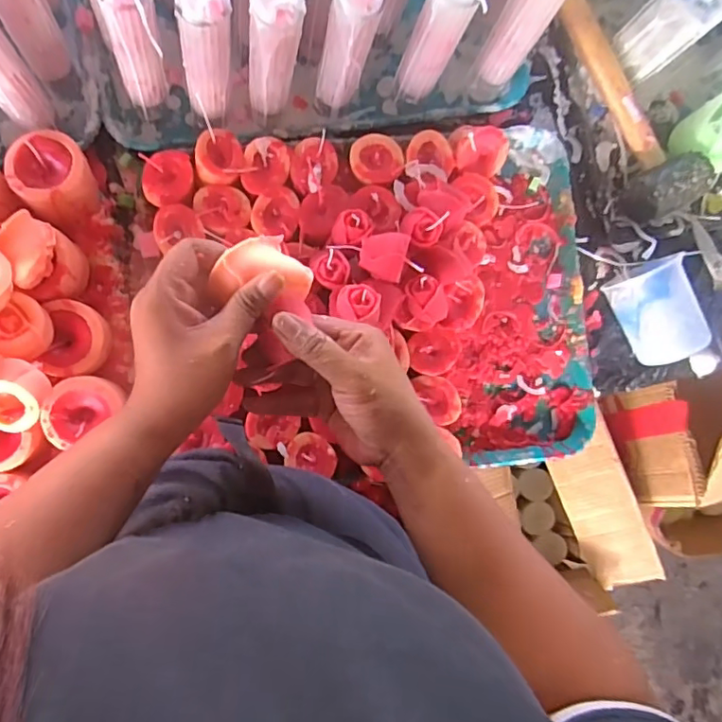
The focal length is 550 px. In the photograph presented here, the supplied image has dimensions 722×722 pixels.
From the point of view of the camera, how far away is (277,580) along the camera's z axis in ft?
0.701

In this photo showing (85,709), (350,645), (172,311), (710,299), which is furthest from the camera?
(710,299)

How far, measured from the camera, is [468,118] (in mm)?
625

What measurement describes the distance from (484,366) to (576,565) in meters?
0.554

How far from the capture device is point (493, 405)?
60.9 cm

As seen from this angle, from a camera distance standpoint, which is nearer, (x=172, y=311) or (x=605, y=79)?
(x=172, y=311)

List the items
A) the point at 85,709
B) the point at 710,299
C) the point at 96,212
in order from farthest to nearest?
the point at 710,299, the point at 96,212, the point at 85,709

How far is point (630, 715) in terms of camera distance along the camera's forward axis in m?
0.294

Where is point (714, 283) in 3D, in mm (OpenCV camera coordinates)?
(375, -81, 652)

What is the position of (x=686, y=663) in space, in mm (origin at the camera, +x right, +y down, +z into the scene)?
(766, 726, 1393)

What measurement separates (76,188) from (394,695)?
48.0 cm

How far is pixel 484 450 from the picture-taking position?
59.9 centimetres

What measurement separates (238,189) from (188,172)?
4.9cm

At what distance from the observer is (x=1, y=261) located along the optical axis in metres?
0.397

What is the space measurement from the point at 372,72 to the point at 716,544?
1.326 metres

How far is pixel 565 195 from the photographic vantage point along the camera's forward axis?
0.620 metres

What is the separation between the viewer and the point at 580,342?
2.017 ft

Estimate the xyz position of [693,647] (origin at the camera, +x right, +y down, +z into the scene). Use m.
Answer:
(0.781, 0.687, 1.395)

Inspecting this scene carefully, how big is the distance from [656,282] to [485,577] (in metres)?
0.386

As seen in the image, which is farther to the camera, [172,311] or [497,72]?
[497,72]

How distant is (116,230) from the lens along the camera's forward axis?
525 millimetres

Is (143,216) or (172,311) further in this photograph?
(143,216)

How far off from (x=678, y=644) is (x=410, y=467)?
141.6 cm
